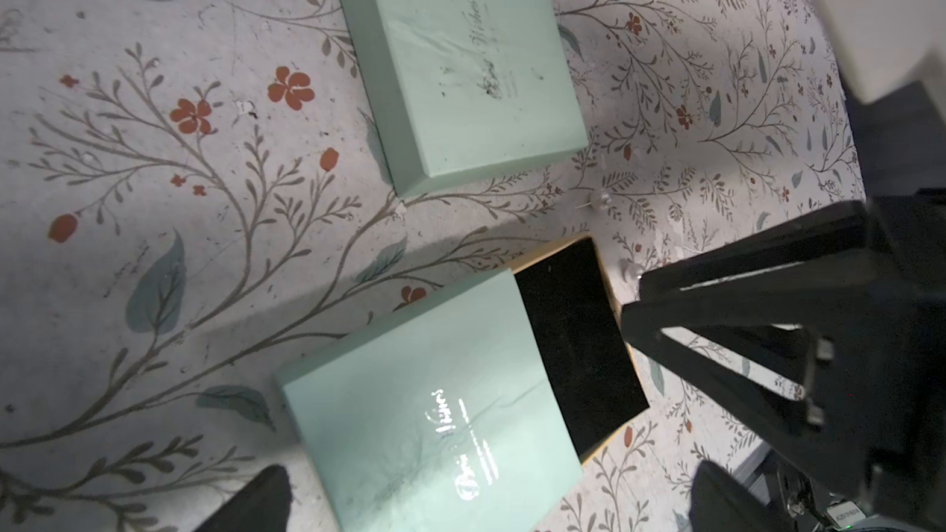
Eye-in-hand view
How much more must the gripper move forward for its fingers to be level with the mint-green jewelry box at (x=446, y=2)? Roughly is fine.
roughly 13 centimeters
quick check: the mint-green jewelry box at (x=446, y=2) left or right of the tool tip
left
